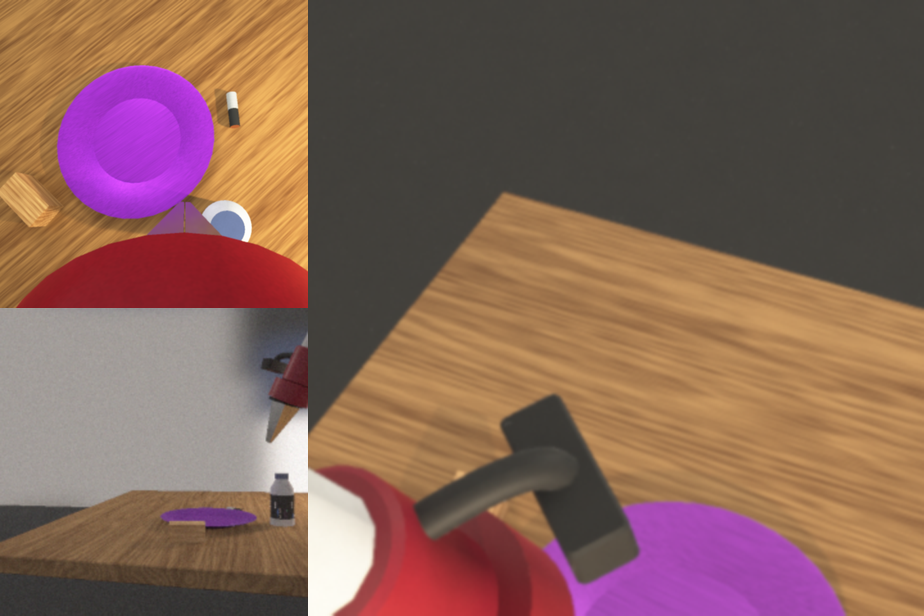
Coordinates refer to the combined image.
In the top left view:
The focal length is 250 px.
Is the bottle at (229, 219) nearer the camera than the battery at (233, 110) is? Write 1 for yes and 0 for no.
1

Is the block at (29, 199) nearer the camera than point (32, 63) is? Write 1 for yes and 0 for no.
1

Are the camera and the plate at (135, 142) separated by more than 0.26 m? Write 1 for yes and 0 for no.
1

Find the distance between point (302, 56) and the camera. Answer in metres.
0.340 m

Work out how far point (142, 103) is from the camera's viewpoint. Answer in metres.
0.375 m

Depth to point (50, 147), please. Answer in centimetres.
39.5 cm

